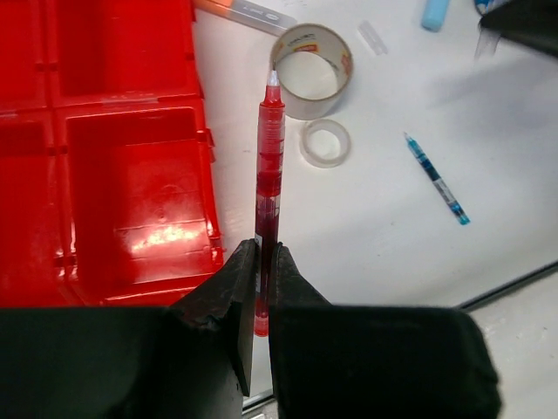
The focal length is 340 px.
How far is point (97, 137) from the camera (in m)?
0.31
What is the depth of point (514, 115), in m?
0.40
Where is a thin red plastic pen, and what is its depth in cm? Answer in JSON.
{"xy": [272, 108], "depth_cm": 11.3}
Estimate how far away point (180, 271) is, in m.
0.34
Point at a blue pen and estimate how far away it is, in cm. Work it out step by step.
Location: (417, 152)
Edge pixels: (404, 133), (466, 224)
Span in the image = sqrt((466 - 404)^2 + (224 - 133)^2) = 110 px
Physical span ≈ 12.3 cm
Distance = focal length * physical span / span in the image = 340 * 12.3 / 110 = 38.0 cm
